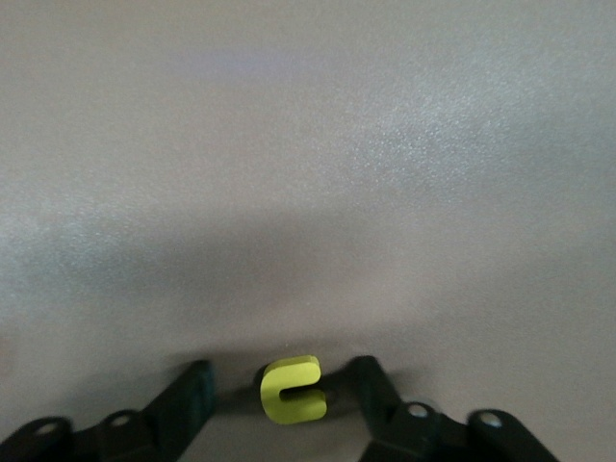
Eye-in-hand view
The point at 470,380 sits 15.1 cm from the camera.
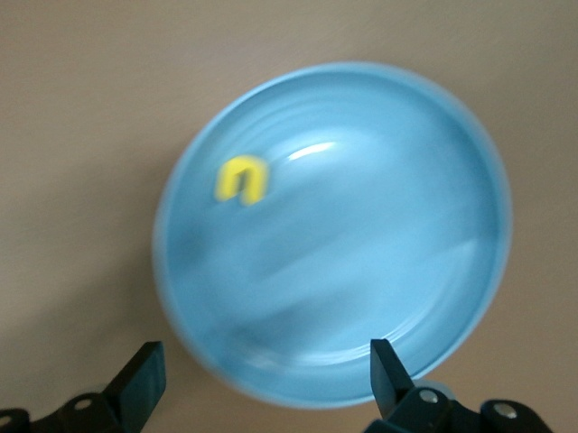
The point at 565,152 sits 22.7 cm from the camera.
